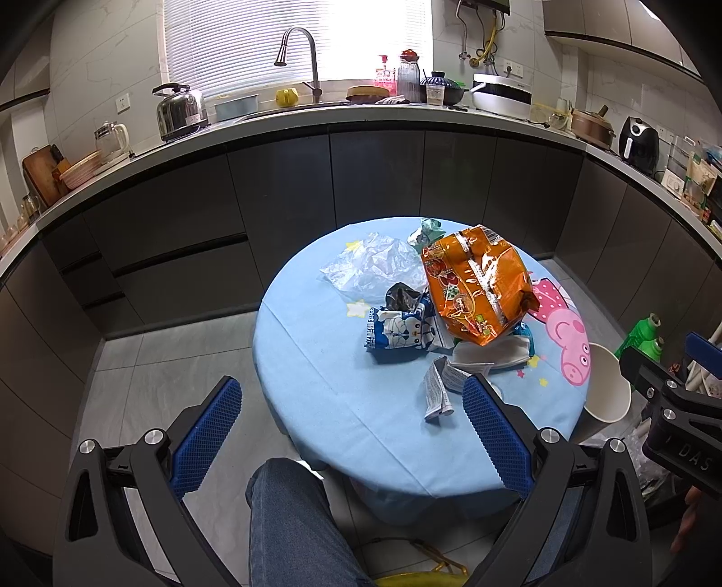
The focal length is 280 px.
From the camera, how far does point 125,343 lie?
1.079 metres

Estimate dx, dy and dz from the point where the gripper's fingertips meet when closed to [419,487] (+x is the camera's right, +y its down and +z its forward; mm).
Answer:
(68, 154, 103)

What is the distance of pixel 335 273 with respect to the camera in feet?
1.590

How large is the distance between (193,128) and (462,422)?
1.256 metres

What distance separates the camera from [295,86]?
1.007 m

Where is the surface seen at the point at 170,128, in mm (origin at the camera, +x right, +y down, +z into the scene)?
(-774, -739, 802)

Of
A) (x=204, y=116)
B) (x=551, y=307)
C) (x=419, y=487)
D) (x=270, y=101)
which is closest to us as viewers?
(x=419, y=487)

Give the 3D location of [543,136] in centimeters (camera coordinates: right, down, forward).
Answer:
(85.8, -75.6, 86.4)

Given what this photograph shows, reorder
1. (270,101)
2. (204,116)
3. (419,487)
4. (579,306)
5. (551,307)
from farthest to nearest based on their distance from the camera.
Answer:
(579,306)
(270,101)
(204,116)
(551,307)
(419,487)

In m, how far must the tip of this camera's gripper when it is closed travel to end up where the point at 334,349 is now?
0.241

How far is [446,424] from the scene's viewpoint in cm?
28.2

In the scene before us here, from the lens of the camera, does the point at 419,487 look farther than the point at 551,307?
No

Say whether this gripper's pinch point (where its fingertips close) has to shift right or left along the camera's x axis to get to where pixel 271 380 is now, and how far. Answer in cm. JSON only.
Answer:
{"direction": "left", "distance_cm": 10.6}

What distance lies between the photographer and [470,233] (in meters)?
0.358

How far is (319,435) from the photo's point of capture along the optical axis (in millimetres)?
282

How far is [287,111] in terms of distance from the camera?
96.4 cm

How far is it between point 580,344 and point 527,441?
422 millimetres

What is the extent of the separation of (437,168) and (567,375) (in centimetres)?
87.8

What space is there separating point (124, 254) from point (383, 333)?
1.122 m

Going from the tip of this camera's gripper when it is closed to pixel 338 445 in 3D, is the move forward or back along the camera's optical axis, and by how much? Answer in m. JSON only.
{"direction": "forward", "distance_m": 0.142}

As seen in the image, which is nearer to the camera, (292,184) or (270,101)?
(292,184)

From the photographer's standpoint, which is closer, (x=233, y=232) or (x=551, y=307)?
(x=551, y=307)

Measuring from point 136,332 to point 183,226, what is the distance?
71.0cm

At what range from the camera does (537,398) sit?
0.289 metres

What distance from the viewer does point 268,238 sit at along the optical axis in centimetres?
98.4

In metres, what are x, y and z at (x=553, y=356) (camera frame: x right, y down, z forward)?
(0.297, 0.079, 0.329)

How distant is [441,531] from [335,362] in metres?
0.678
